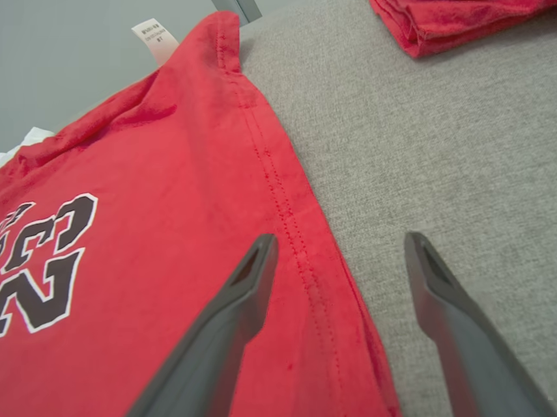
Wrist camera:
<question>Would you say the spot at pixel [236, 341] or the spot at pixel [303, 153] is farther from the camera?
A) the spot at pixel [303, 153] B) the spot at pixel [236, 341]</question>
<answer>A</answer>
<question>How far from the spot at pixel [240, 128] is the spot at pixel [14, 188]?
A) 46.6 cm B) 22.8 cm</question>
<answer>B</answer>
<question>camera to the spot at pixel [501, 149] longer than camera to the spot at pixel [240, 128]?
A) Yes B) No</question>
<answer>B</answer>
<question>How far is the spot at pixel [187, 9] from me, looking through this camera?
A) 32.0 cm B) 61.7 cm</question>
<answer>B</answer>
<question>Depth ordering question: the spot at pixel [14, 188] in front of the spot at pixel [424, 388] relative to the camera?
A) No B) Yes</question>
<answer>A</answer>
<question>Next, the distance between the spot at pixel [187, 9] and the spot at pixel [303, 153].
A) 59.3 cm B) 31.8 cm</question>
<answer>A</answer>
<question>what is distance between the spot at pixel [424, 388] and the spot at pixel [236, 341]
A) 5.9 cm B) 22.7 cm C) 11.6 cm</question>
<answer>A</answer>
